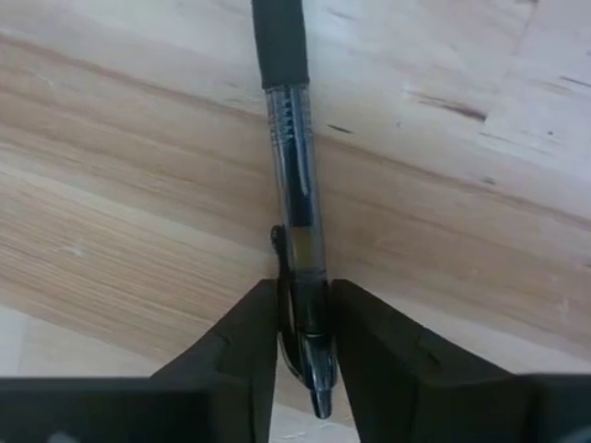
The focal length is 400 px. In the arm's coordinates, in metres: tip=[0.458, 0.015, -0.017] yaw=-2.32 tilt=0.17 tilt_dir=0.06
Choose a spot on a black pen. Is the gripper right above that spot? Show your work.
Black pen: at (292, 222)
Going straight down, the gripper lands at: (304, 290)
Gap right in the picture ≈ -0.002 m
Gap up in the picture ≈ 0.023 m
Picture right, in the arm's axes = (cos(yaw), sin(yaw)) = (cos(-2.32), sin(-2.32)) = (-0.681, -0.732)
Picture up, in the arm's axes = (-sin(yaw), cos(yaw)) = (0.732, -0.681)
Move = gap right × picture right + gap up × picture up = -0.002 × (-0.681, -0.732) + 0.023 × (0.732, -0.681) = (0.018, -0.014) m
Target = tip + move = (0.458, 0.015) + (0.018, -0.014) = (0.476, 0.001) m
Distance to move = √(0.018² + (-0.014)²) = 0.023 m
Lined up (within 0.02 m)? 0.023 ≥ 0.02, so no
